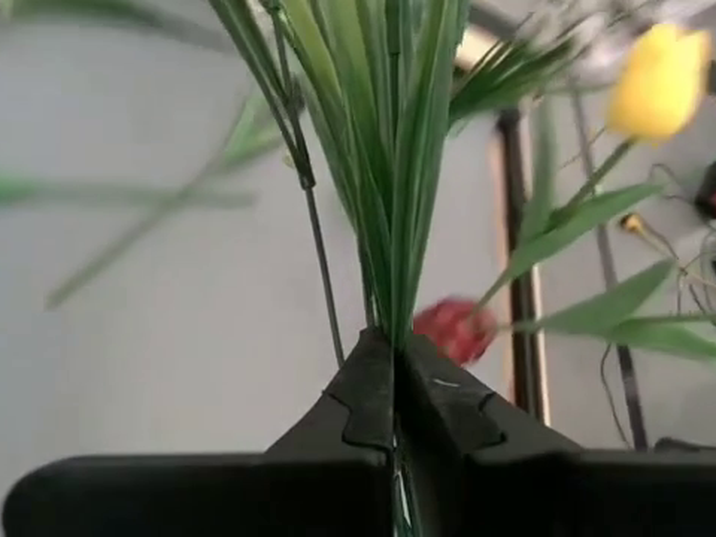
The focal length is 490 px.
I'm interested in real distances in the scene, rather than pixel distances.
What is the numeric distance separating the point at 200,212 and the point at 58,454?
0.21 metres

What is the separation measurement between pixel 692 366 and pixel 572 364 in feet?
2.48

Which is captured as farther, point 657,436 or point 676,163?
point 676,163

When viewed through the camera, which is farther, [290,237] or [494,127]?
[494,127]

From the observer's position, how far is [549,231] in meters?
0.27

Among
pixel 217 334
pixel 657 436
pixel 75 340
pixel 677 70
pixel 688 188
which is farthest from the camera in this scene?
pixel 688 188

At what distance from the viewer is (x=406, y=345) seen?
95 millimetres

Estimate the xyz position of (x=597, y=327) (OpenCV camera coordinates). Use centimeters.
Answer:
(13.1, 3.2, 26.6)

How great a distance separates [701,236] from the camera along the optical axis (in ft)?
8.54

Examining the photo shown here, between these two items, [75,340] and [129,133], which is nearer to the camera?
[75,340]

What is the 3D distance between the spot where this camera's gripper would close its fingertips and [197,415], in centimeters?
29.8

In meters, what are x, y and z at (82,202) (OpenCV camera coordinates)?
(-0.222, -0.053, 0.383)

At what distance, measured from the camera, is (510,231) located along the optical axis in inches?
23.42

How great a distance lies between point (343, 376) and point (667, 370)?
2.38m

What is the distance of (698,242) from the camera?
2575 millimetres

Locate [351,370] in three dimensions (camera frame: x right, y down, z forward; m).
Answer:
(-0.001, 0.017, 0.082)

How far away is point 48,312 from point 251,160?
8.74 inches

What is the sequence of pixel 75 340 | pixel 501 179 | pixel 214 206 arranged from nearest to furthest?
pixel 75 340 < pixel 214 206 < pixel 501 179

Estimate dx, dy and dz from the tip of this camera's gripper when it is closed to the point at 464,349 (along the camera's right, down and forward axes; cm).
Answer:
(6.7, 3.9, 23.5)

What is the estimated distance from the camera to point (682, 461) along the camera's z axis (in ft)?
0.12

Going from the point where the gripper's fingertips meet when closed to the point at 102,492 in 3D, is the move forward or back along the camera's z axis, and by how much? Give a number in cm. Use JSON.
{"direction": "back", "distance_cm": 7.5}

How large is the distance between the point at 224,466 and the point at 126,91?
1.592 ft

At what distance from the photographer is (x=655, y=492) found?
0.04 meters

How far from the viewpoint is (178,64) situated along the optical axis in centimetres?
47.3

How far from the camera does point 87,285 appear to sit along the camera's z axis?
0.36 meters

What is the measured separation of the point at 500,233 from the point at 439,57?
50.8cm

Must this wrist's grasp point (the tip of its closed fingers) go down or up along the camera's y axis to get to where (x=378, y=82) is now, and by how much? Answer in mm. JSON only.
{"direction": "up", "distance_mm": 57}
